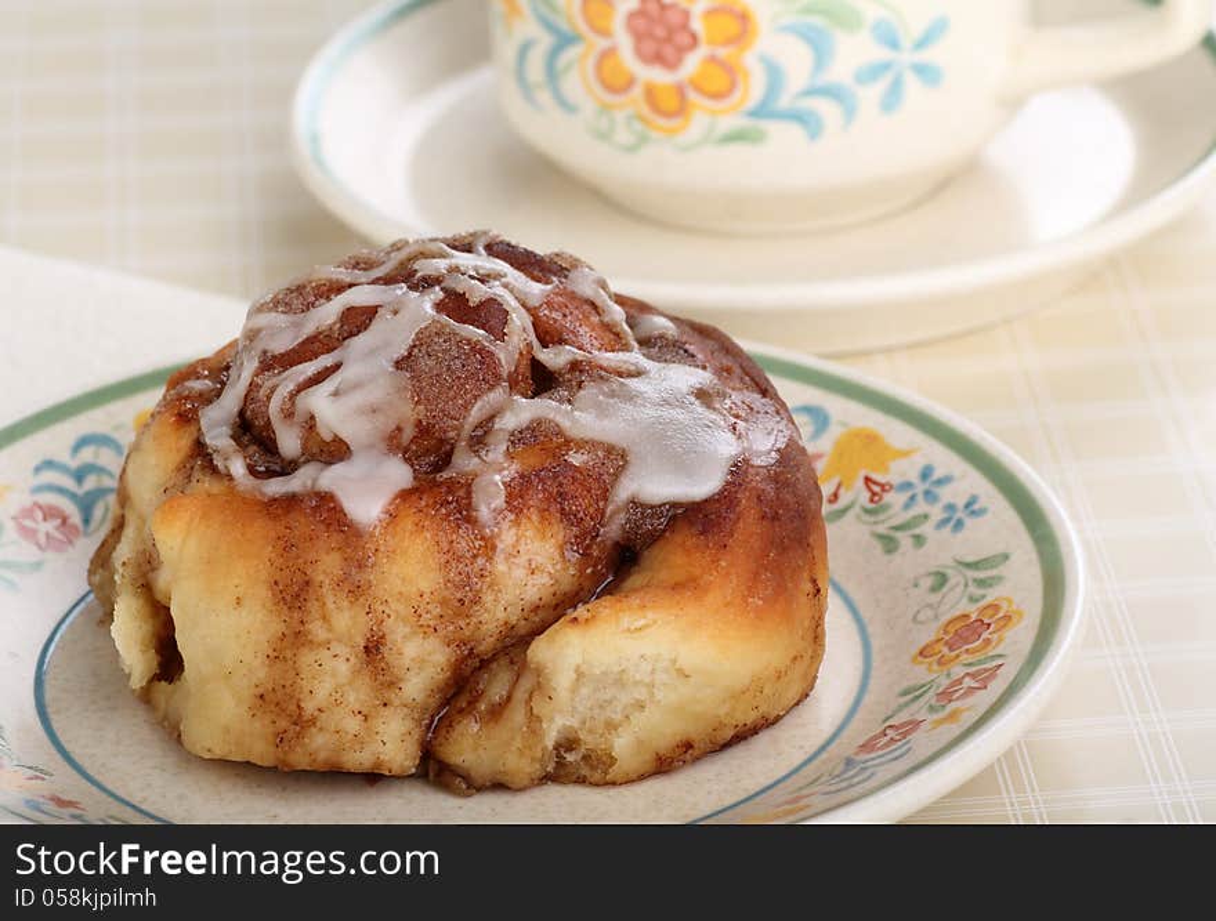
Q: What gripper opening do I need for the cinnamon roll?
A: 3.7 inches
Q: How far does the cinnamon roll lie from the point of view of this shot?
A: 15.1 inches
